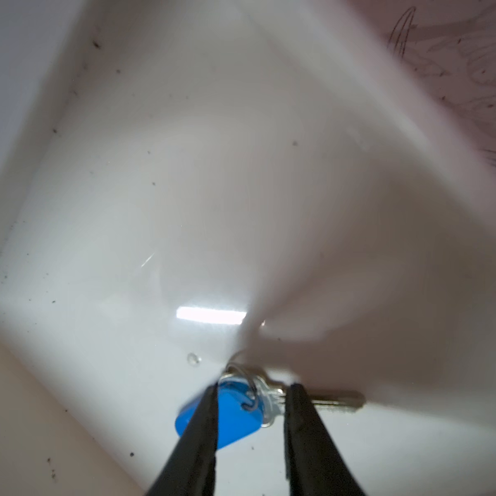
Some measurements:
After an up-down flip of the picture, where would the metal blade at (336, 401) sit relative to the blue tag at (233, 414): left or right?
a: right b: left
Answer:
a: right
Which half, bottom or top, does the metal blade at (336, 401) occupy after the frame is given a three-quarter turn anticlockwise?
a: top b: bottom
Answer:
b: bottom
